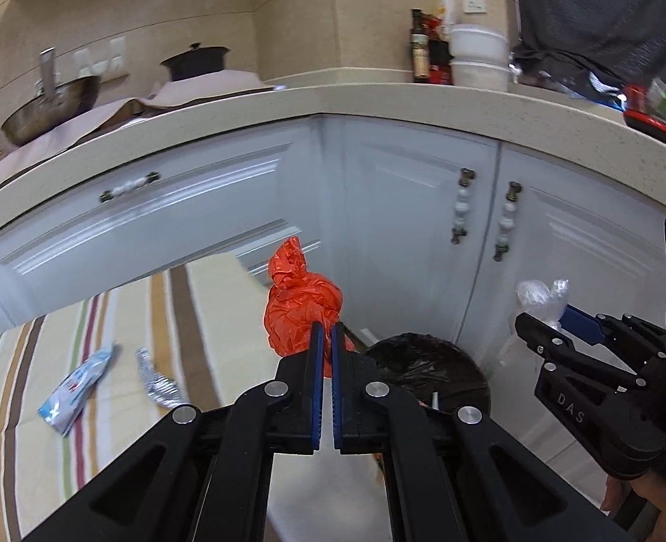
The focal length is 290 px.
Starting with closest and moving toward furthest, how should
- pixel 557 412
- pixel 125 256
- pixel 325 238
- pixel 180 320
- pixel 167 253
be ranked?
pixel 557 412
pixel 180 320
pixel 125 256
pixel 167 253
pixel 325 238

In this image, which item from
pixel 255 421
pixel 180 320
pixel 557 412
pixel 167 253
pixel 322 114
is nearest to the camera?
pixel 255 421

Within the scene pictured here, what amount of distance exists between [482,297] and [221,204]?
0.513 m

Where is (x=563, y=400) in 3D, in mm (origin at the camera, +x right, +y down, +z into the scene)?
(104, 60, 93)

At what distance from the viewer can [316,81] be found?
2.255ft

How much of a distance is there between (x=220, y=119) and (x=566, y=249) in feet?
1.900

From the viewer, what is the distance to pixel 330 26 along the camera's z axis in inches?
22.01

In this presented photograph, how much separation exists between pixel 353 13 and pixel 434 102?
1.598 ft

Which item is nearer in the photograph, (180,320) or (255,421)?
(255,421)

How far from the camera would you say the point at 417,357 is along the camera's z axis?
22.25 inches

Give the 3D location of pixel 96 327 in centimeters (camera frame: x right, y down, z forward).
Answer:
(-31.2, 7.9, 29.2)

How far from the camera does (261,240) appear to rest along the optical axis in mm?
647

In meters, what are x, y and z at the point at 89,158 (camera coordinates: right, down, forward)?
(-0.393, -0.176, 0.328)

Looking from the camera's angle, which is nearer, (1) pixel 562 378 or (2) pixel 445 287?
(1) pixel 562 378

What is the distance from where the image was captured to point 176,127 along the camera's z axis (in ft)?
1.323

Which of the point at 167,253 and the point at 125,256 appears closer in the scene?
the point at 125,256

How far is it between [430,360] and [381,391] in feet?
1.754

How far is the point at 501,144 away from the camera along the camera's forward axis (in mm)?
319

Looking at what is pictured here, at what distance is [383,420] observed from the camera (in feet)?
0.237

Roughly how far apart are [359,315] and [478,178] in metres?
0.545

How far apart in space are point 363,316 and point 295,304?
0.687 m

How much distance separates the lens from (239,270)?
1.254 ft

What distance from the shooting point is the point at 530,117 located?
244 millimetres
